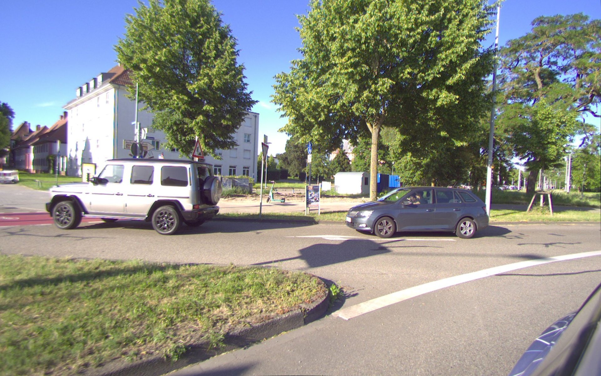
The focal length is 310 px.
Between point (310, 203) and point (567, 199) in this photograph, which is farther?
point (567, 199)

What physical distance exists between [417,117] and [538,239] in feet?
24.2

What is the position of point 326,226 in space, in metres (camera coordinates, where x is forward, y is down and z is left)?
(10.21, 1.33, -0.99)

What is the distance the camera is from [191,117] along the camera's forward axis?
20.2m

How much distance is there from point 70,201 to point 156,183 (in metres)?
2.47

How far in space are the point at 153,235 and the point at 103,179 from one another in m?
2.25

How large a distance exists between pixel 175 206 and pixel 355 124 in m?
11.1

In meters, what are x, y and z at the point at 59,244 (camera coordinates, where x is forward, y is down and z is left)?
(6.48, 1.21, 4.94)

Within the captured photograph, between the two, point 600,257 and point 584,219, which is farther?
point 584,219

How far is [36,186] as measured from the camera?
24499 millimetres

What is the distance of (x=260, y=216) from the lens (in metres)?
11.3

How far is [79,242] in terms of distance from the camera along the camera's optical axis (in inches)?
264

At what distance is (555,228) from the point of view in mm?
11288

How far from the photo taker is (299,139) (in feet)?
41.3

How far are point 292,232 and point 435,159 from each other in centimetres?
1941

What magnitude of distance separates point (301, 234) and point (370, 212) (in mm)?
2023

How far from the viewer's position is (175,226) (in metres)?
8.06

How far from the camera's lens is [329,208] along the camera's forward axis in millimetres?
15509

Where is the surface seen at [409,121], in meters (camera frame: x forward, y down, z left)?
(16.07, -3.15, -5.87)

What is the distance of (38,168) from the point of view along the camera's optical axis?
74.5 metres

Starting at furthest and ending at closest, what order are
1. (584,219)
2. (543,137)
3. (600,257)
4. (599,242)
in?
(543,137)
(584,219)
(599,242)
(600,257)

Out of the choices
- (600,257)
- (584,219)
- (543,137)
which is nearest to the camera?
(600,257)
